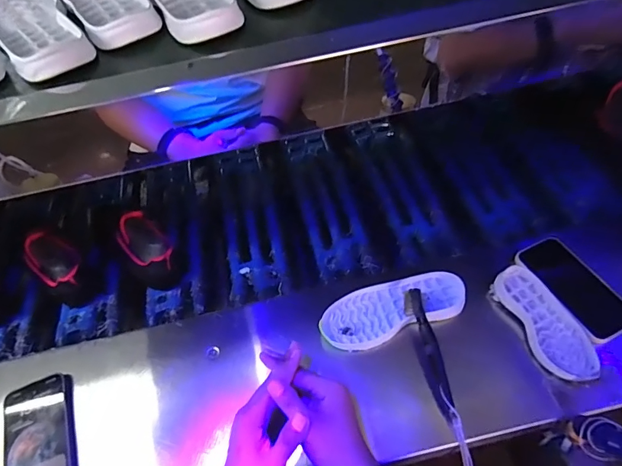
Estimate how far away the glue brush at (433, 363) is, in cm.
53.4
